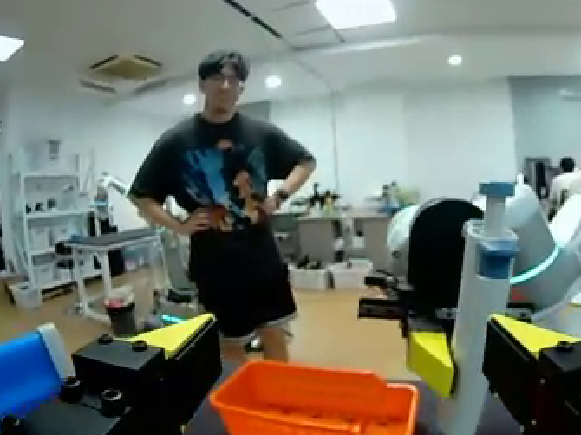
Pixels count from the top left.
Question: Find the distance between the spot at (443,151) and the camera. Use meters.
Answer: 4.784 meters, roughly.

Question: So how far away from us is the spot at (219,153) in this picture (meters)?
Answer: The spot at (219,153) sits about 1.113 meters away.

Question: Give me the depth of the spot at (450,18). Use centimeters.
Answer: It's roughly 284.9 centimeters from the lens.

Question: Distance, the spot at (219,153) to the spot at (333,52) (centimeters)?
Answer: Approximately 303.0 centimeters.

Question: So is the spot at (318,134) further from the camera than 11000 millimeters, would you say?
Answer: Nope

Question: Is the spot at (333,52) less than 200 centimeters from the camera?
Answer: Nope

